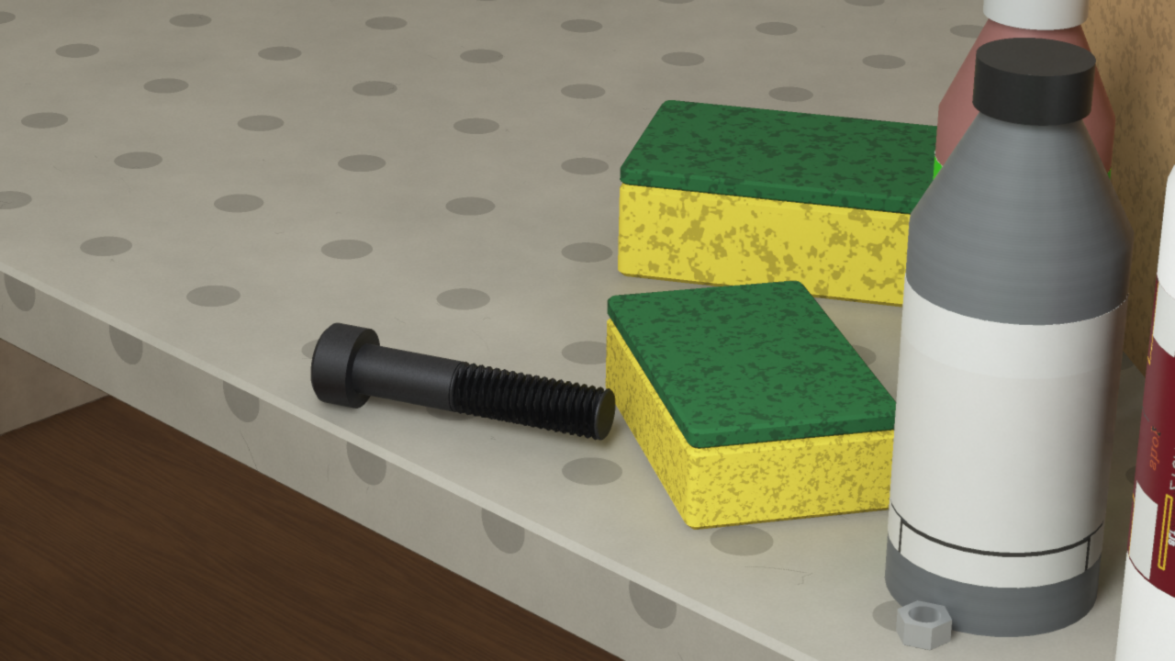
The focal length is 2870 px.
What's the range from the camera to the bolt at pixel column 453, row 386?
Around 856 millimeters.
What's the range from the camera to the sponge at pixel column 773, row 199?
Around 949 millimeters.
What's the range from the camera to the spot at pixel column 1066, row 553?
Around 752 millimeters.
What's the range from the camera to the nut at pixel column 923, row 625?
Around 749 millimeters.
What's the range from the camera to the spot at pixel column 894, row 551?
Around 771 millimeters.
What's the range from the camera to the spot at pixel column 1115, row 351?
Around 739 millimeters.
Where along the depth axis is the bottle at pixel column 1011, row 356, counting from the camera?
Around 725 millimeters.
